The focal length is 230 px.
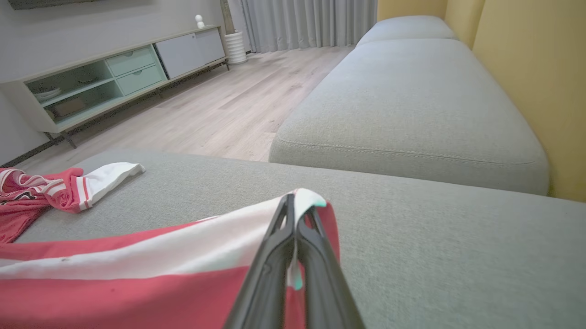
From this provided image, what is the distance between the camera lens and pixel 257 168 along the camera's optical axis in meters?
0.383

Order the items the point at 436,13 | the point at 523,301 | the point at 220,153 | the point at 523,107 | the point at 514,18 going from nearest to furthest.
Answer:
the point at 523,301
the point at 523,107
the point at 514,18
the point at 220,153
the point at 436,13

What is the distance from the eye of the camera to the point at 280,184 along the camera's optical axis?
0.325 m

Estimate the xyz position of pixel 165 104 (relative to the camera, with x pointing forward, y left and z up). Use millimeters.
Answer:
(2058, 1180, 717)

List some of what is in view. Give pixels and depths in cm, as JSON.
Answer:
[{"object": "white ribbed cylinder", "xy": [236, 46], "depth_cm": 292.3}, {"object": "pale wood-plank floor", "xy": [219, 110], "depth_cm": 173.9}, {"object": "low sideboard", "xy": [114, 77], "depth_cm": 171.5}, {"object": "small white ornament", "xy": [199, 20], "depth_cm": 254.8}]

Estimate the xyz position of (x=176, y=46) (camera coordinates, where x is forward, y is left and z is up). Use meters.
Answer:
(2.124, 1.118, 1.308)

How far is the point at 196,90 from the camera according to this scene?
230.1 centimetres

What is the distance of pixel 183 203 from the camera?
1.033 ft

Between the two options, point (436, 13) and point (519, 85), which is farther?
point (436, 13)

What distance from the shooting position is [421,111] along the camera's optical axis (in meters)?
0.480

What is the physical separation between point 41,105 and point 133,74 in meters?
0.685

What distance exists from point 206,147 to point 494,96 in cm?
123.9

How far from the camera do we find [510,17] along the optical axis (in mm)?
668

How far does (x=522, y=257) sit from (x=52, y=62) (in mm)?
2633

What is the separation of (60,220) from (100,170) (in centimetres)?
12.0

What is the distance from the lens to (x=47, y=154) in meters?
1.561

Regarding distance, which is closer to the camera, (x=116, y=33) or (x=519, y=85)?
(x=519, y=85)

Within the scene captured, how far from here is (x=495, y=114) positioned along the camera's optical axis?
45.2 centimetres
